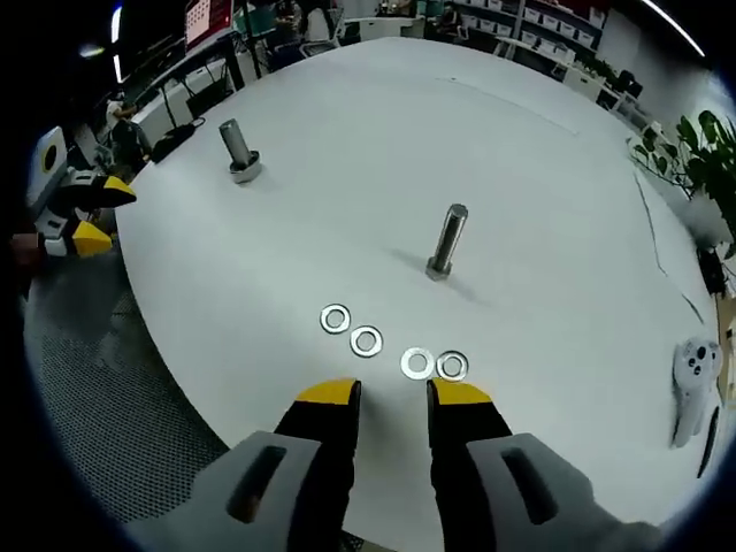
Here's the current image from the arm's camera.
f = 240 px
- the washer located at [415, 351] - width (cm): 2
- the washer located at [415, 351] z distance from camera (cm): 14
